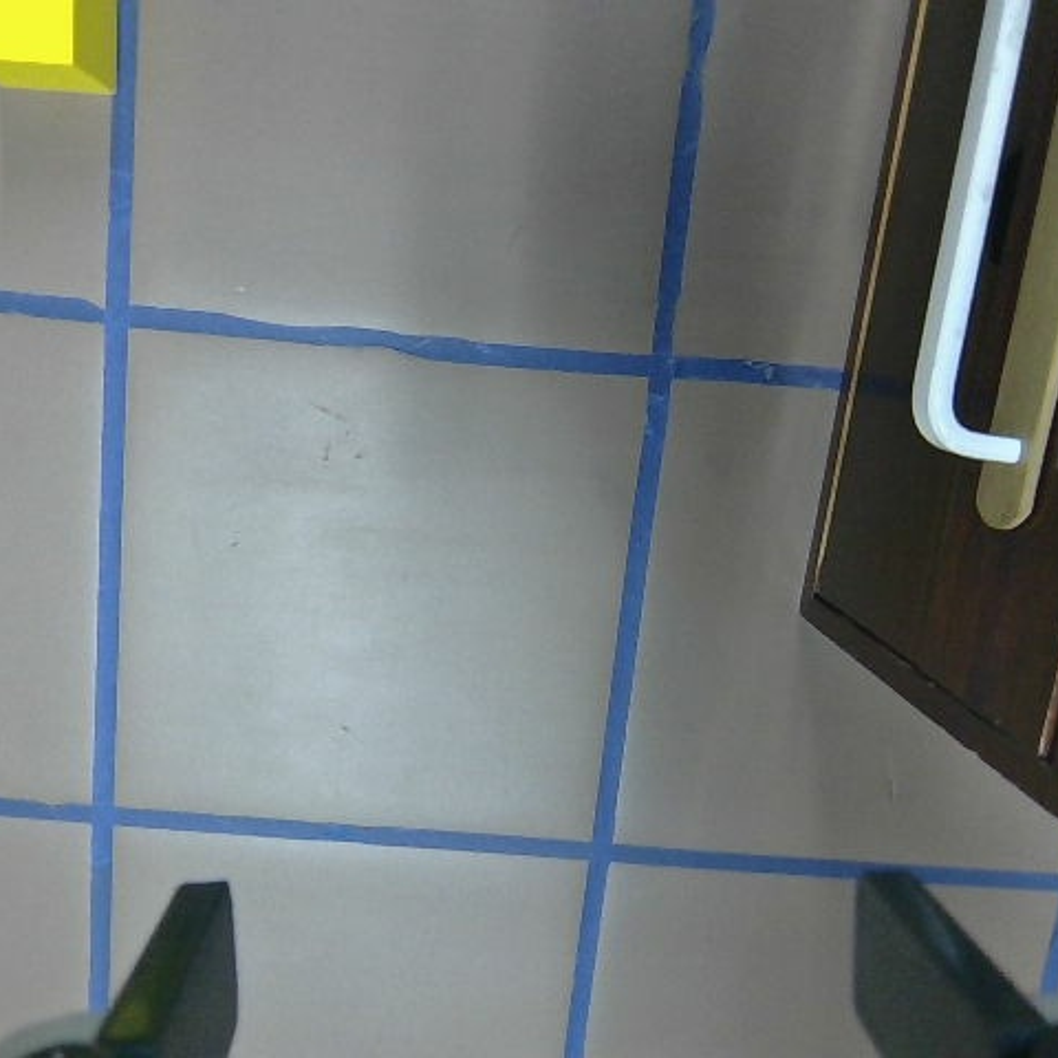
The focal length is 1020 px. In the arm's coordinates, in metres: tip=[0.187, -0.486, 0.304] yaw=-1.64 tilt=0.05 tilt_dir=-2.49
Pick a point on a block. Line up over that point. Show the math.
Block: at (47, 45)
Going straight down, the gripper lands at: (465, 553)
Gap right in the picture ≈ -0.151 m
Gap up in the picture ≈ 0.204 m
Picture right, in the arm's axes = (cos(yaw), sin(yaw)) = (cos(-1.64), sin(-1.64)) = (-0.069, -0.998)
Picture up, in the arm's axes = (-sin(yaw), cos(yaw)) = (0.998, -0.069)
Move = gap right × picture right + gap up × picture up = -0.151 × (-0.069, -0.998) + 0.204 × (0.998, -0.069) = (0.214, 0.137) m
New position = tip + move = (0.187, -0.486) + (0.214, 0.137) = (0.401, -0.349) m
Distance to move = √(0.214² + 0.137²) = 0.254 m
Already lined up (within 0.02 m)? 0.254 ≥ 0.02, so no
